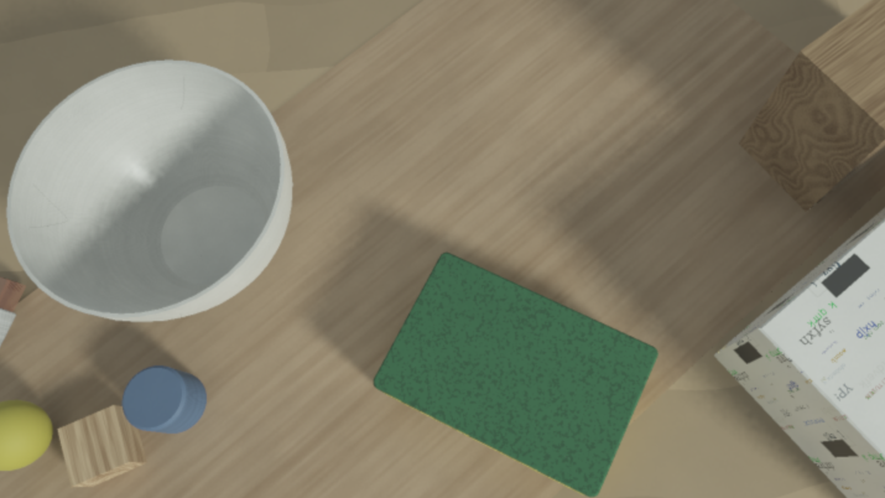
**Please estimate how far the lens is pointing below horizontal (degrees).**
69 deg

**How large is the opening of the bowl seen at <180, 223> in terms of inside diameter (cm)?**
11.8 centimeters

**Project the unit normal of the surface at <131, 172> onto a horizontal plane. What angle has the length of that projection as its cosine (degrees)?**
33 deg

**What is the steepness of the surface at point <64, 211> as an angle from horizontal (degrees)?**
69 deg

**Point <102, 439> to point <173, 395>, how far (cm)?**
4.1 centimeters

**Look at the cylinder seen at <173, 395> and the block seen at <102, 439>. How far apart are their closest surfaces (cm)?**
0.7 centimeters

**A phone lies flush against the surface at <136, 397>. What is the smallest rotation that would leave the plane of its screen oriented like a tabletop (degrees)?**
0 deg

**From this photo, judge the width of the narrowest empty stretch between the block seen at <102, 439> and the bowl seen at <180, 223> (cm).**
4.7 centimeters

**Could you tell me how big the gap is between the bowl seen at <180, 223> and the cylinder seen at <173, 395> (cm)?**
2.4 centimeters

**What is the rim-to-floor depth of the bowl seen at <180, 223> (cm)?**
6.3 centimeters

